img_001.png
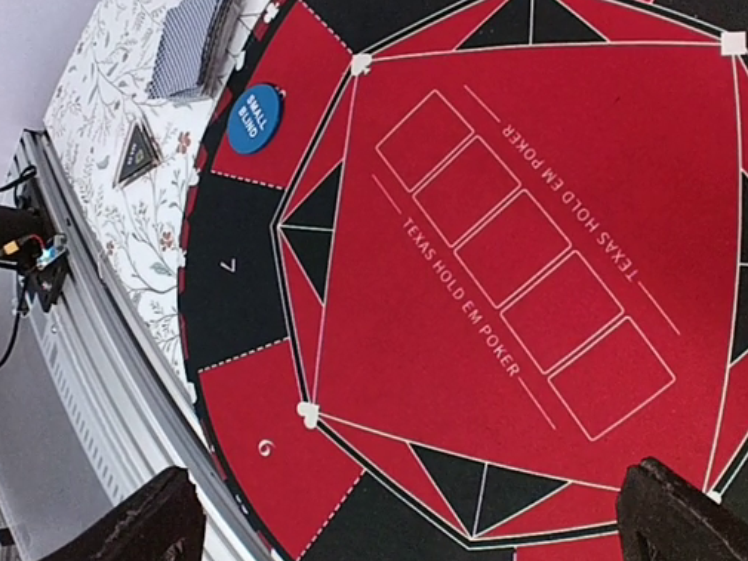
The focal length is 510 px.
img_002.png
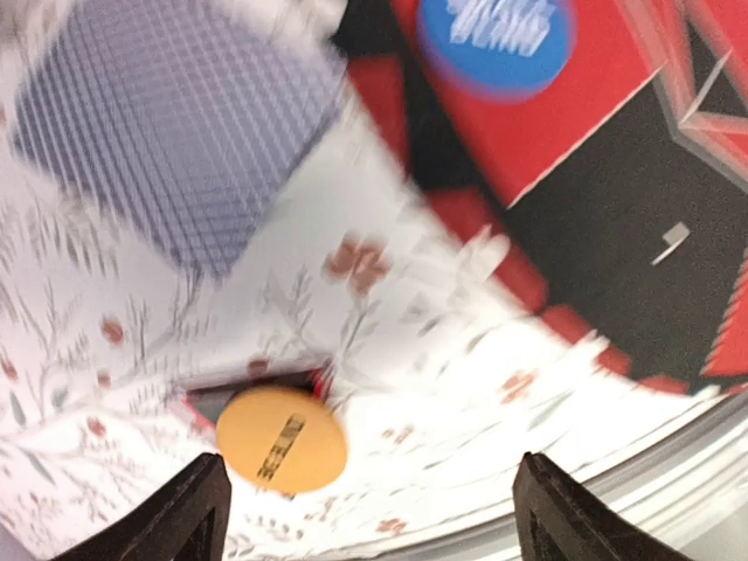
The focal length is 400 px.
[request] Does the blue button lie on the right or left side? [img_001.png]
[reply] left
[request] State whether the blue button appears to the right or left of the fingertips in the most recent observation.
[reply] right
